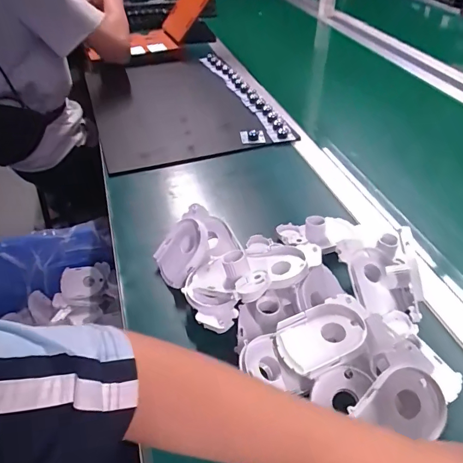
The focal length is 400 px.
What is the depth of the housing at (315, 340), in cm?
40.5
